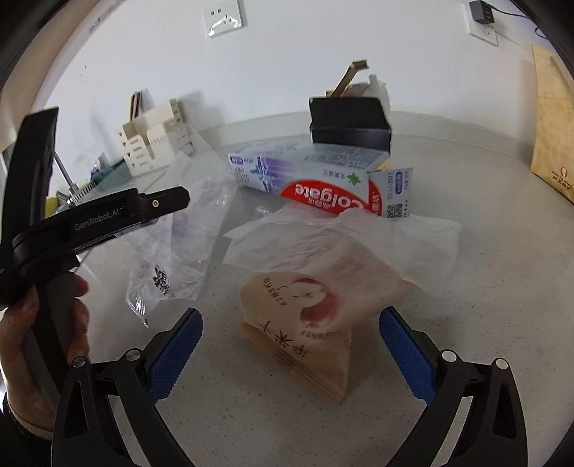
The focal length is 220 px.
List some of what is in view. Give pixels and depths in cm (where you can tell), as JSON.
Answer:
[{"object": "thin bag", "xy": [359, 236]}, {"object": "beige packet", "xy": [301, 323], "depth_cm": 10.1}]

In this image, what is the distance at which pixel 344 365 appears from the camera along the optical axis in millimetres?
98

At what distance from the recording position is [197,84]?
39.1cm

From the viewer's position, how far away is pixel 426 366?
59 millimetres

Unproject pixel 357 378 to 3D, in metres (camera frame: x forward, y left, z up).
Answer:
(0.105, -0.039, -0.074)

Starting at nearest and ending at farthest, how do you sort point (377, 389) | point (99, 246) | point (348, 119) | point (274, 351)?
1. point (377, 389)
2. point (274, 351)
3. point (348, 119)
4. point (99, 246)

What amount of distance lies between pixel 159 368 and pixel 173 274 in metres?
0.143

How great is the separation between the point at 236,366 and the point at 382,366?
0.089 m

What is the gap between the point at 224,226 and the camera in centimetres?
23.3

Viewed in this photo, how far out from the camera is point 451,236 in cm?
16.1

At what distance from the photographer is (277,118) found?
1.427 ft

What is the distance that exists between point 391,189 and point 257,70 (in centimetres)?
43.0

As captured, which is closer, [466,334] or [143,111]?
[466,334]

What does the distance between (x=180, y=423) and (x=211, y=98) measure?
58.7cm

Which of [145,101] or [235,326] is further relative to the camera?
[145,101]

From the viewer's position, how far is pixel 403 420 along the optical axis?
0.262 feet

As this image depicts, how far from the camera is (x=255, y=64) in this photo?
0.351 meters

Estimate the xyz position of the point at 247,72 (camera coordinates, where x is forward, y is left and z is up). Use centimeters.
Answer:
(36.6, 9.2, 38.8)
